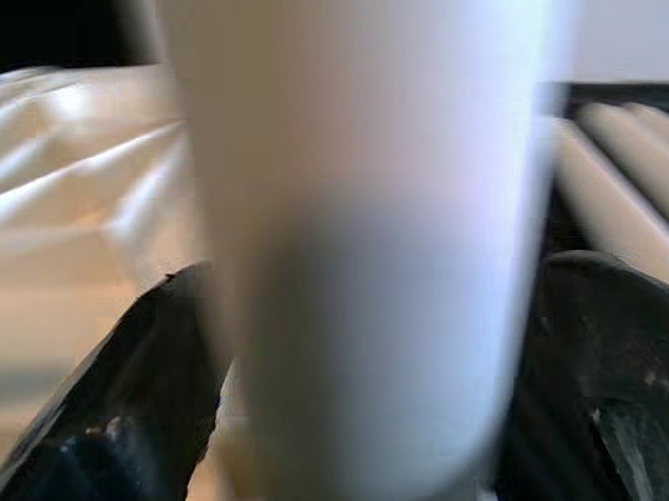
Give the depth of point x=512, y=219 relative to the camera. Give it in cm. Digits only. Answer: 6.1
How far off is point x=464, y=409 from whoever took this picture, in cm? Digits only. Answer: 6.4
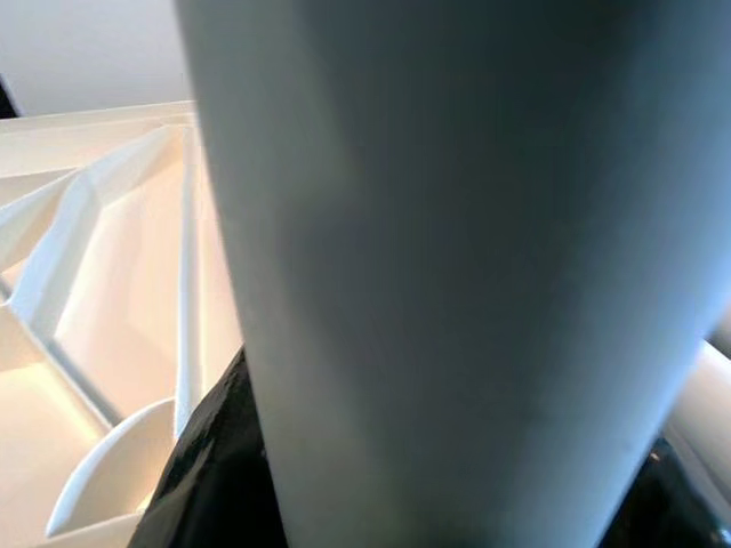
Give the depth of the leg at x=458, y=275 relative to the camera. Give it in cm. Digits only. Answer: 4.6
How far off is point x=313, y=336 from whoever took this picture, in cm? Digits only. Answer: 5.3
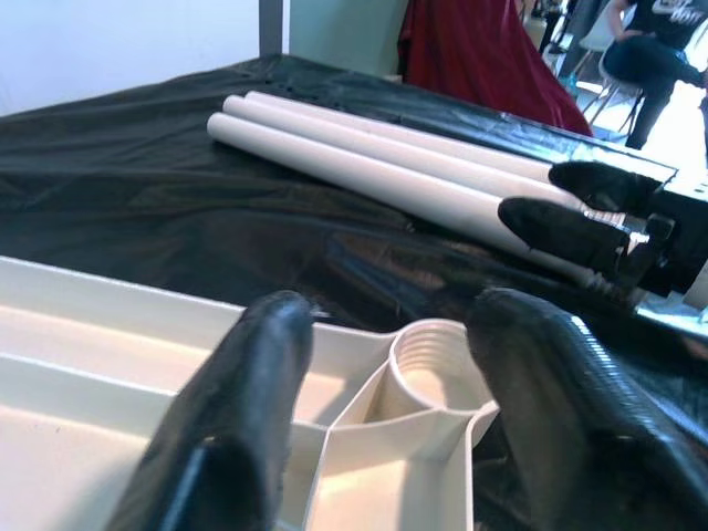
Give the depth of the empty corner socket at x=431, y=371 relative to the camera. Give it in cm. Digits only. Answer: 21.6
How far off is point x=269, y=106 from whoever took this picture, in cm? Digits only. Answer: 44.2
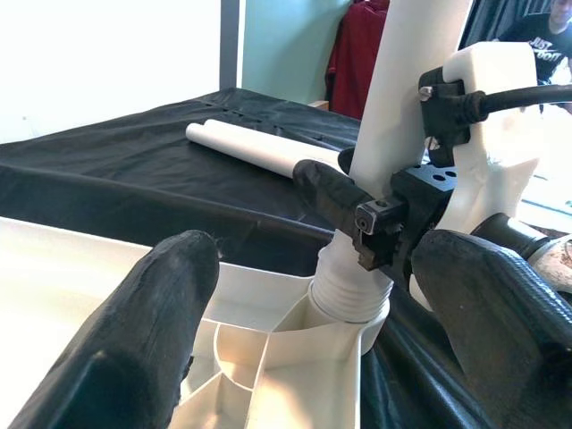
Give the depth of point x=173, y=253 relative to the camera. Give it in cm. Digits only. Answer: 8.0
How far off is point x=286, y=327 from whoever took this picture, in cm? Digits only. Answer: 22.5
